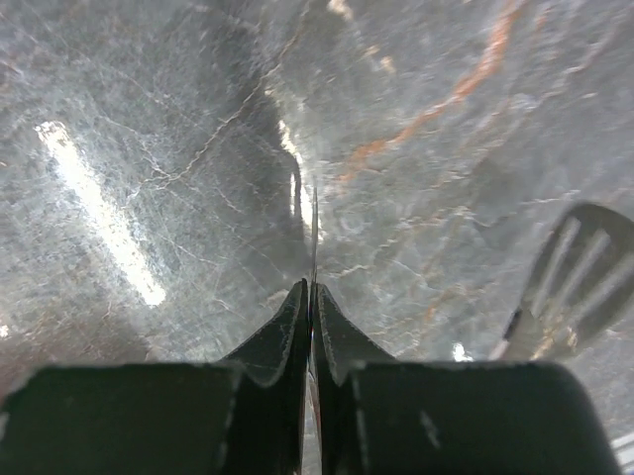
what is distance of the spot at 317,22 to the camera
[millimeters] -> 122 mm
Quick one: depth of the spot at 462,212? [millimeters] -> 167 mm
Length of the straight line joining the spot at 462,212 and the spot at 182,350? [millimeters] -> 134 mm
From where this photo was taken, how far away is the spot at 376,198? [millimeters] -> 154 mm
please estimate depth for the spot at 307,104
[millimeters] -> 132 mm
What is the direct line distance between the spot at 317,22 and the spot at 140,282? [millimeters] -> 111 mm
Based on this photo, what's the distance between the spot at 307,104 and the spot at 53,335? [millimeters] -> 130 mm
